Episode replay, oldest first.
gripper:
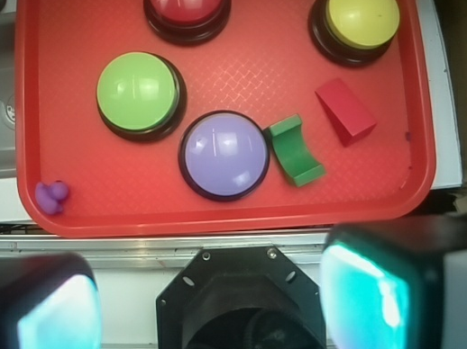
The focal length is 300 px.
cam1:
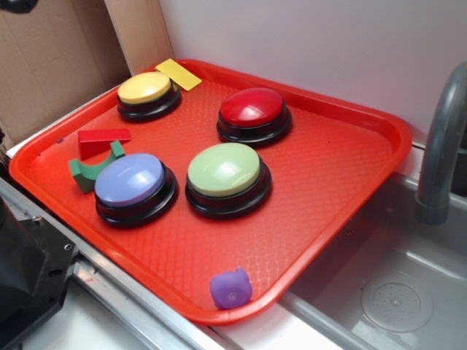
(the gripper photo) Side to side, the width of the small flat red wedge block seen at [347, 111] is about four centimetres.
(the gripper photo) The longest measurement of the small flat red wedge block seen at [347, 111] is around six centimetres.
